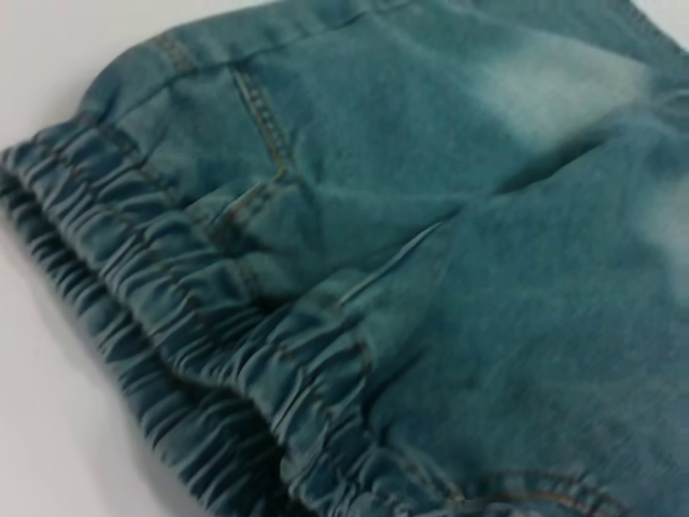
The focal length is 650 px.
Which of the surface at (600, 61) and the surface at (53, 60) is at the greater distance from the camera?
surface at (600, 61)

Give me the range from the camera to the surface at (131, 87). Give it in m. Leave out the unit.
0.266

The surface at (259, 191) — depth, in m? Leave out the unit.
0.253

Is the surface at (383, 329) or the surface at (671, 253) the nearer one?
surface at (383, 329)

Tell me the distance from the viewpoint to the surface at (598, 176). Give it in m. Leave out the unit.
0.315

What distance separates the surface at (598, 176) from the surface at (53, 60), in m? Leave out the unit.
0.250

